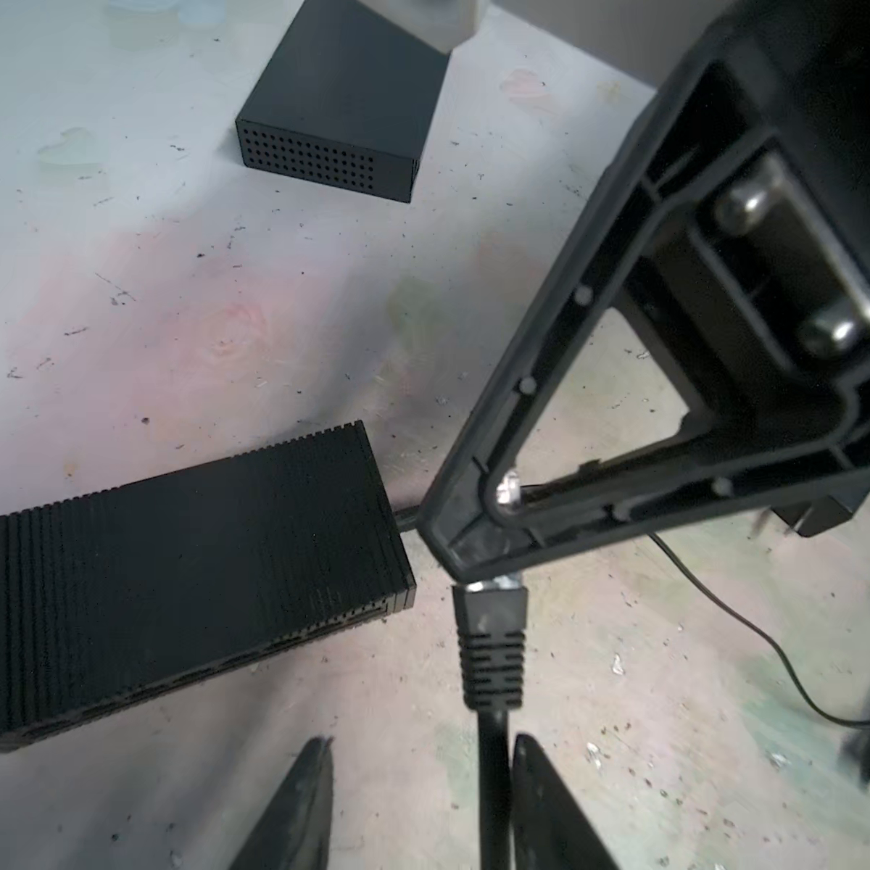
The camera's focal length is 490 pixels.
<question>Any plug in view? Write 1 for yes and 0 for no.</question>
<answer>1</answer>
